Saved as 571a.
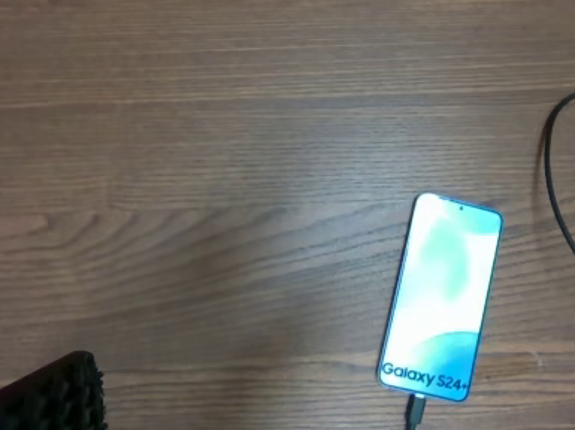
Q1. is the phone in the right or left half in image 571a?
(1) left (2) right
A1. 2

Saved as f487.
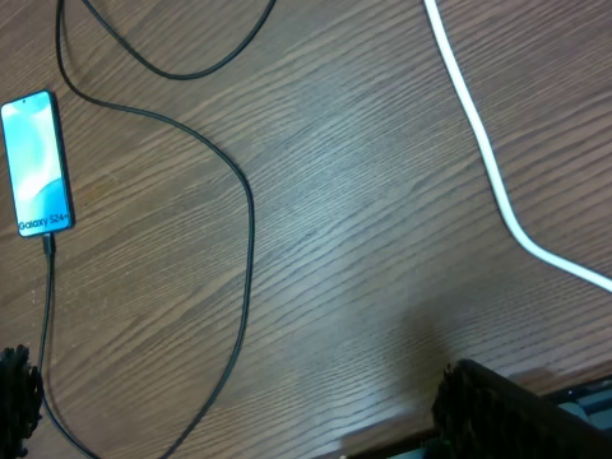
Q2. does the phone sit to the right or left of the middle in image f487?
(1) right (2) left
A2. 2

